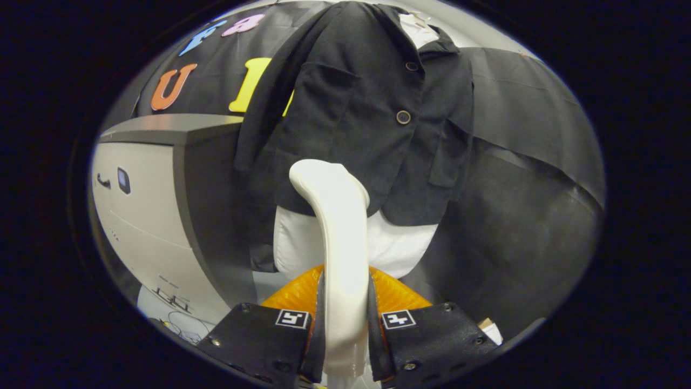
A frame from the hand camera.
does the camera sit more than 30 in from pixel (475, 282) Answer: No
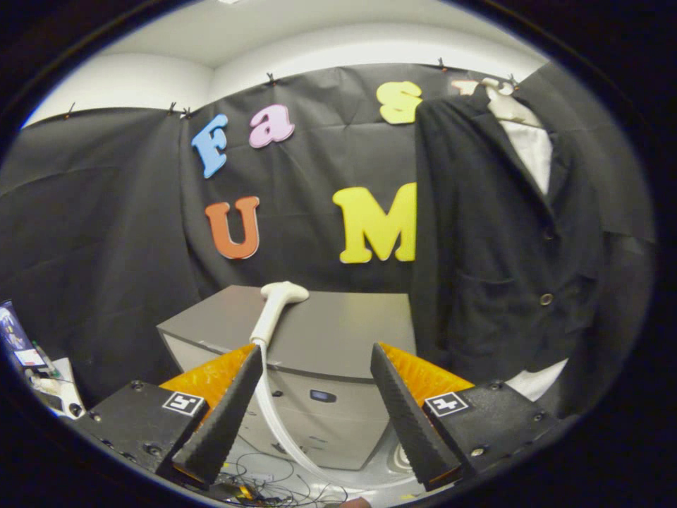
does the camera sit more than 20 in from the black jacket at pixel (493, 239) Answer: No
